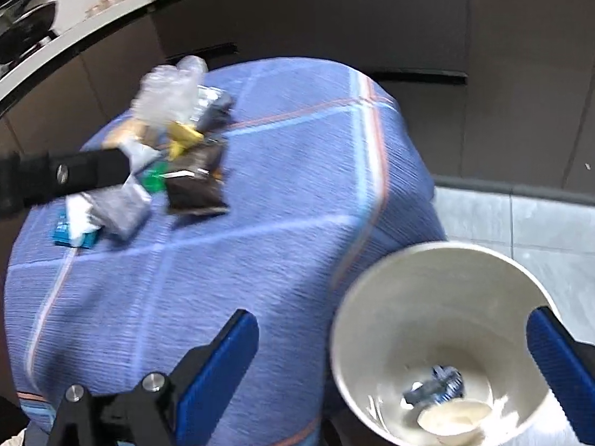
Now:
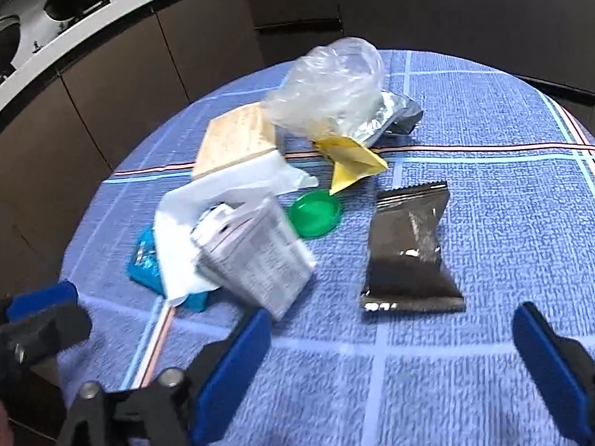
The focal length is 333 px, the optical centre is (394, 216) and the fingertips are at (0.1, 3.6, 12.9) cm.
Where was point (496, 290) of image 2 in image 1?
[253, 199]
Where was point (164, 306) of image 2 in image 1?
[70, 252]
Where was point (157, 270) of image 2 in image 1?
[68, 229]
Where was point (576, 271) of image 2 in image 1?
[316, 179]
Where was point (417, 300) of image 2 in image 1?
[197, 209]
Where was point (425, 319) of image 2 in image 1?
[204, 222]
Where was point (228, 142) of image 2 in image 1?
[113, 142]
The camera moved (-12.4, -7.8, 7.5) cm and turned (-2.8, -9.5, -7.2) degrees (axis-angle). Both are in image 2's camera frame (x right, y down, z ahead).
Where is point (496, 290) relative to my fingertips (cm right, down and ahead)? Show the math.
Same point in image 1: (253, 199)
Lens distortion: too large to triangulate
Depth by eye: about 17.9 cm
Right of the camera: about 5.7 cm
Down from the camera: about 4.2 cm
From the fingertips = (right, down, depth) - fingertips = (5.7, 4.2, 17.9) - (0.1, 3.6, 12.9) = (5.6, 0.6, 5.0) cm
Would closing now pinch that exact spot? no
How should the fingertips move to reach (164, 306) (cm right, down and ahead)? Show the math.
Same point in image 1: (70, 252)
Lens distortion: too large to triangulate
Depth by eye: about 18.8 cm
Right of the camera: about -16.4 cm
Down from the camera: about 6.4 cm
From the fingertips = (right, down, depth) - fingertips = (-16.4, 6.4, 18.8) - (0.1, 3.6, 12.9) = (-16.5, 2.8, 5.9) cm
Would closing now pinch that exact spot? no
